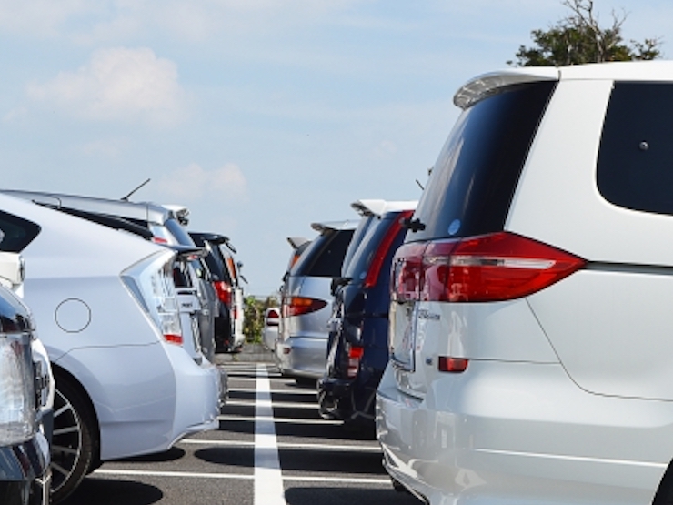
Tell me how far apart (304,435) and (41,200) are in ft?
10.2

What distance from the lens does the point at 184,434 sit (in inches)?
274

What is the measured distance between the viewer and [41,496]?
351 centimetres

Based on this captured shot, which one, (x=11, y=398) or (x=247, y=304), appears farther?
(x=247, y=304)

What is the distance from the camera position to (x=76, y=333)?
22.3 ft

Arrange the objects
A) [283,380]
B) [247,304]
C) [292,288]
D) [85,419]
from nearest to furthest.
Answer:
[85,419] → [292,288] → [283,380] → [247,304]

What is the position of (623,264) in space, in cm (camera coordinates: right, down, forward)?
(96, 4, 461)

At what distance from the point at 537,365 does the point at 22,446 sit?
1.91 metres

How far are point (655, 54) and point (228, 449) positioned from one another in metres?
23.5

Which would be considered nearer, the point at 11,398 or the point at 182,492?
the point at 11,398

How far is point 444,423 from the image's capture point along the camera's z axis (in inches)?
183

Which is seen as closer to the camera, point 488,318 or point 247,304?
point 488,318

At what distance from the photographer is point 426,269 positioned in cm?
497

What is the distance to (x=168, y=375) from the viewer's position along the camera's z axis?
22.5 ft

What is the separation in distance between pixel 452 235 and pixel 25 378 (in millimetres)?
1956

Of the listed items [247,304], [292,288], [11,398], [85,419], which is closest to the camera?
[11,398]

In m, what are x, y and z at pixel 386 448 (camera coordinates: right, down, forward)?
(0.19, 0.75, 5.25)

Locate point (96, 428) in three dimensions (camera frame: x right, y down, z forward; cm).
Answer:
(-119, 87, 678)

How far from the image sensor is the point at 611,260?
15.1 ft

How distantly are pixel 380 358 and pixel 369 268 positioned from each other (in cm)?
69

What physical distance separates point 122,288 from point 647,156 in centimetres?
306

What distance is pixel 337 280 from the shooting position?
9.51 metres

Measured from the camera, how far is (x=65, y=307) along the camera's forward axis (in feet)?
22.4
